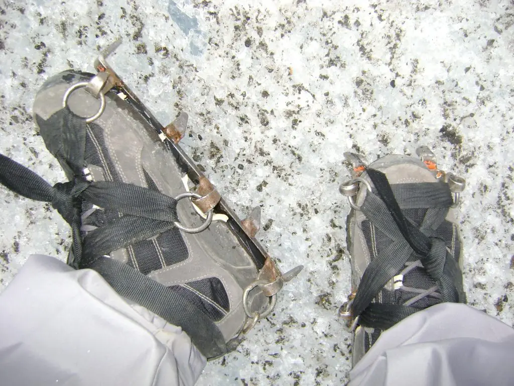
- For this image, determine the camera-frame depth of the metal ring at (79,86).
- 17.2 inches
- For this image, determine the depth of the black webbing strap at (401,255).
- 18.5 inches
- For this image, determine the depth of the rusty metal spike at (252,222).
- 19.1 inches
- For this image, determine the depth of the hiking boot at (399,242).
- 18.5 inches
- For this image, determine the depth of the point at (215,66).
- 19.7 inches
